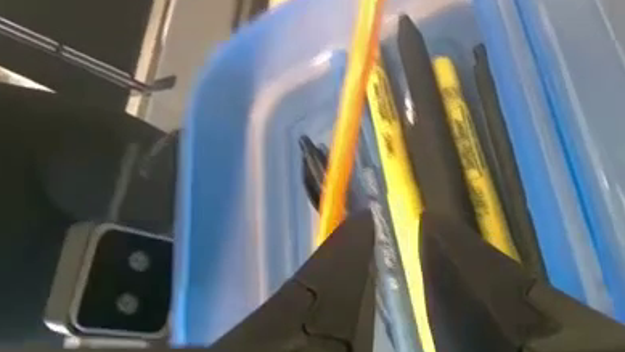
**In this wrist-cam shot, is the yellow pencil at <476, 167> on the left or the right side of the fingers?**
Right, no doubt.

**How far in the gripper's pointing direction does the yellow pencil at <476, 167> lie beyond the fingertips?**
Something like 5.9 centimeters.

